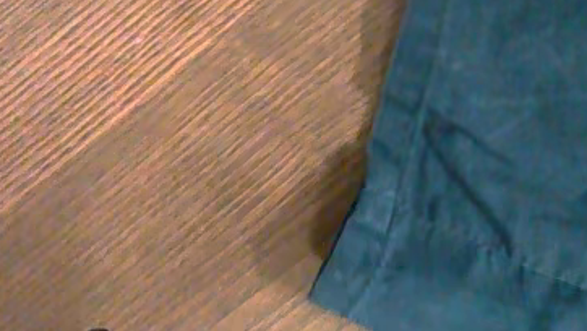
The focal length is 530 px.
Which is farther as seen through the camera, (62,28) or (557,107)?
(62,28)

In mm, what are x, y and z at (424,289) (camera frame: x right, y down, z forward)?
(42, 40, 165)

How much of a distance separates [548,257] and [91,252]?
147mm

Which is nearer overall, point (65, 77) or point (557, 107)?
point (557, 107)

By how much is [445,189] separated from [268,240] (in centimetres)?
5.9

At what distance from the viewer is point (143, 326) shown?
0.178m

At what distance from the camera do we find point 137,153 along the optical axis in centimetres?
17.7

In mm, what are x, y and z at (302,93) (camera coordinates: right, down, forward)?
(3, -23, 169)

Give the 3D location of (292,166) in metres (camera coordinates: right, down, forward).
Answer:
(0.000, 0.000, 0.170)

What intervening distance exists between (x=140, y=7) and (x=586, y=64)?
14.3 cm

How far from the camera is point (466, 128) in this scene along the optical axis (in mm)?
162

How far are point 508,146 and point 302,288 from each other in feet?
0.263

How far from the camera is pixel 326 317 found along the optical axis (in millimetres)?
170

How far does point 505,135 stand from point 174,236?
0.363ft

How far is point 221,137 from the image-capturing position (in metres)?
0.173

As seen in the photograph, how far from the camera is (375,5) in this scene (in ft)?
0.541

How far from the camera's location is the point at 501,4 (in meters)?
0.159

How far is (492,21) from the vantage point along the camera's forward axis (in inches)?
6.29

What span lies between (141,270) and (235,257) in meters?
0.031

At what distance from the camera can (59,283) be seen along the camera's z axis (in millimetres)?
182
